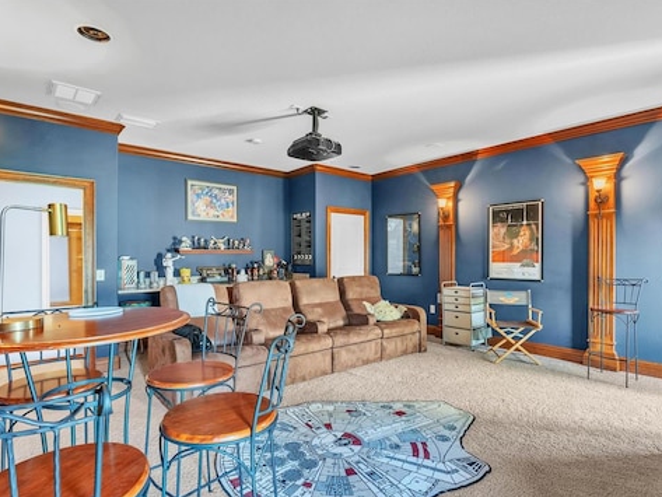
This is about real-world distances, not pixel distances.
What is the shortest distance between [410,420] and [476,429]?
18.2 inches

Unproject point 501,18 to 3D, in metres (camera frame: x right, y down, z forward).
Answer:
(1.02, -1.37, 2.35)

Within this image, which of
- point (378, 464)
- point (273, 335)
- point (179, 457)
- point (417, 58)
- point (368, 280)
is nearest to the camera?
point (179, 457)

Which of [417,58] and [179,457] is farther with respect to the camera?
[417,58]

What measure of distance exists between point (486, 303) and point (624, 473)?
9.47 feet

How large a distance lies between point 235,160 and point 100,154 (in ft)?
6.67

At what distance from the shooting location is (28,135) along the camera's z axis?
3.80 metres

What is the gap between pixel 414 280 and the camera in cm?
636

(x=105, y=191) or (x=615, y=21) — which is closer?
(x=615, y=21)

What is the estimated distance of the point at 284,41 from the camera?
8.55 ft

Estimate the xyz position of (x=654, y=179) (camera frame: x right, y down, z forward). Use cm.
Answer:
(322, -68, 391)

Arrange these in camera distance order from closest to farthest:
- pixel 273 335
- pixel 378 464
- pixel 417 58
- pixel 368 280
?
pixel 378 464 → pixel 417 58 → pixel 273 335 → pixel 368 280

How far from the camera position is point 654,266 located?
12.8ft

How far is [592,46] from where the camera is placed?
8.75 feet

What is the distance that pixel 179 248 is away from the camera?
220 inches

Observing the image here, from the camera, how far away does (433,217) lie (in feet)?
20.0

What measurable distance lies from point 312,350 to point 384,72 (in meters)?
2.63

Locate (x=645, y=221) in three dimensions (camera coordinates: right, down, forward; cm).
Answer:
(318, -27, 396)

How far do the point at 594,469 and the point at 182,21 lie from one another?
3.59 m

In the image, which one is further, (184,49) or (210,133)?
(210,133)

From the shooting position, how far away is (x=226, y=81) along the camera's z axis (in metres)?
3.20

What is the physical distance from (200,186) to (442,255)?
12.3 ft

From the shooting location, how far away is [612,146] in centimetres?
420
